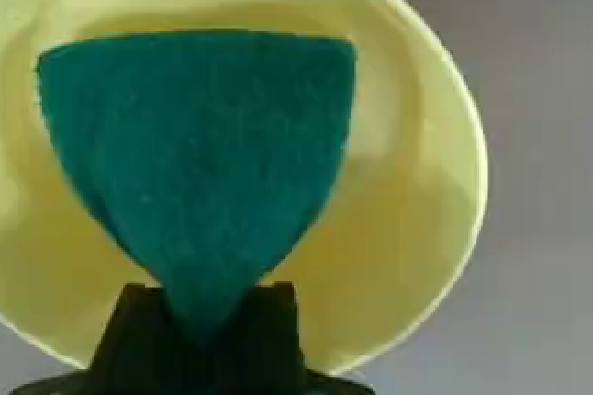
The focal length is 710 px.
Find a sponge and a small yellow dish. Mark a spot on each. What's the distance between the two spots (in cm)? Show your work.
Sponge: pixel (201, 140), depth ≈ 12.9 cm
Small yellow dish: pixel (384, 254), depth ≈ 17.1 cm
Gap across the image ≈ 5.1 cm
Depth gap = 17.1 - 12.9 = 4.2 cm
Distance = √(gap across the image² + depth gap²) = √(5.1² + 4.2²) = 6.6 cm
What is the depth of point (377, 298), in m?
0.17
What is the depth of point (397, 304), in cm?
16.2
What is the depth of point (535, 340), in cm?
22.3
